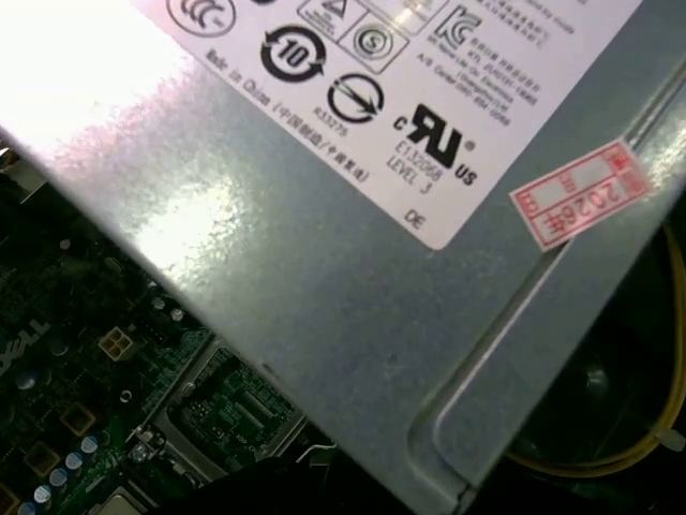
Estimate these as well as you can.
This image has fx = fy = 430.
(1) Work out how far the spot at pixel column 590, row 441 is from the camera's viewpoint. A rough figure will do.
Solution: about 19cm
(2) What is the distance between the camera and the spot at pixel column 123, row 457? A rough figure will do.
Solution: about 16cm
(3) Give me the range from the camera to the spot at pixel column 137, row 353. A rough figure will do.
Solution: about 17cm
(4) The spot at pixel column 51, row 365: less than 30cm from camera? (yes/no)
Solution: yes
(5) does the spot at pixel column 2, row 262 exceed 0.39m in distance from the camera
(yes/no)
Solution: no
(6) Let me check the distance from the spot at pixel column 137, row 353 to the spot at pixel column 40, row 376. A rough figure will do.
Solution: about 4cm
